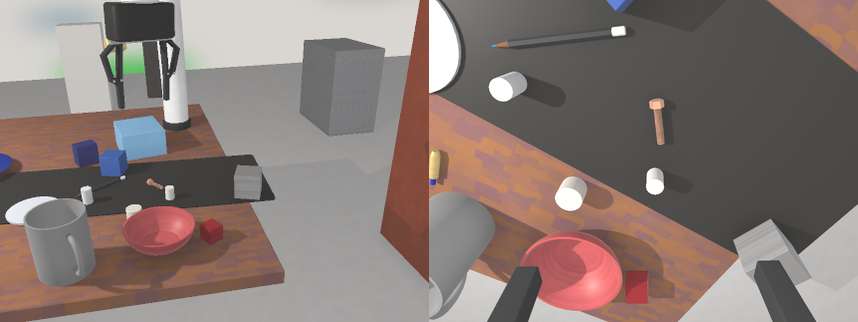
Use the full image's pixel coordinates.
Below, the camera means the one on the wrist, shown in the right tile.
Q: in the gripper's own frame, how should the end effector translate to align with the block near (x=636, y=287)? Left 1 cm, then down 22 cm
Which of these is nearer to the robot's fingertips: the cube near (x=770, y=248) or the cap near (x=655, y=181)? The cap
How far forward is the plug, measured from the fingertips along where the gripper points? About 20 cm
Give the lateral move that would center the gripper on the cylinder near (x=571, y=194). Left 8 cm
